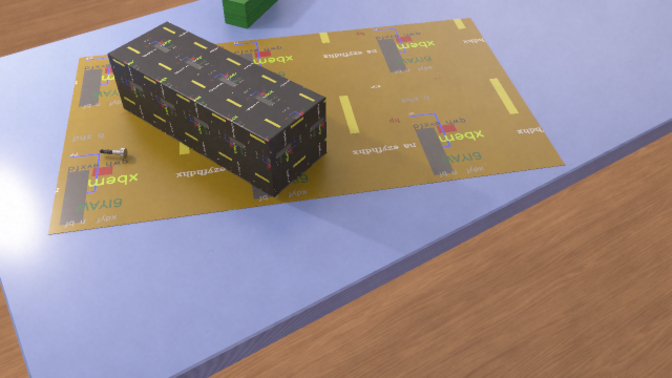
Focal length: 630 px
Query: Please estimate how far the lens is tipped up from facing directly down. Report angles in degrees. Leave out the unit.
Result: 45
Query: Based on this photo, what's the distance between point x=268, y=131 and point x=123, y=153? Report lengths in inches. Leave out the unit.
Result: 7.6
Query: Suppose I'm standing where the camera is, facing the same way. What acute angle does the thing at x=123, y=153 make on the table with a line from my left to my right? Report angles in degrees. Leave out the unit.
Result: 7
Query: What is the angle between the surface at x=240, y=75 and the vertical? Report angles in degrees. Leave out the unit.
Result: 90
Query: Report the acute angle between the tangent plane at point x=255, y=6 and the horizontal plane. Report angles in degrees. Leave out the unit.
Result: 90
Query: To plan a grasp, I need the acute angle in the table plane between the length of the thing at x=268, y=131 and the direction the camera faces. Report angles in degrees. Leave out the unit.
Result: 52
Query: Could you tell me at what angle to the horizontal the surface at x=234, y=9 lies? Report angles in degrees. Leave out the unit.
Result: 90
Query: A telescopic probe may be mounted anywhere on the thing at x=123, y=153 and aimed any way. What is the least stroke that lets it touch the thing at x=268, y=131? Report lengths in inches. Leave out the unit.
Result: 2.0
